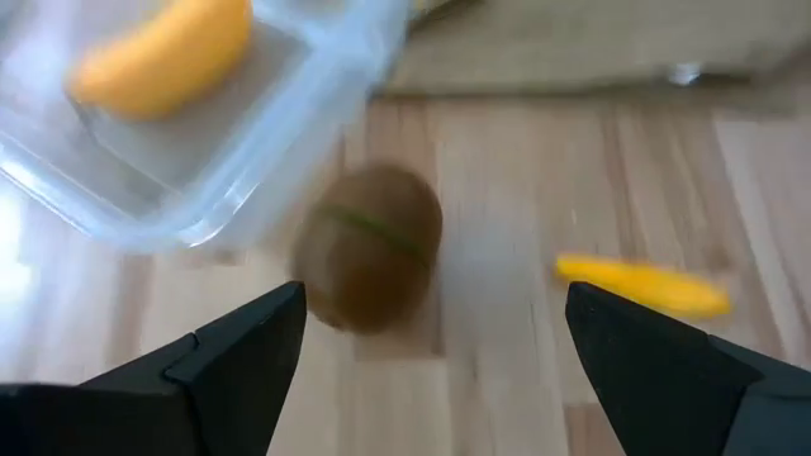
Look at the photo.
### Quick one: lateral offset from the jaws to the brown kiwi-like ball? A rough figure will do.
left: 2 cm

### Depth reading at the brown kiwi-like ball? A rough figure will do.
about 14 cm

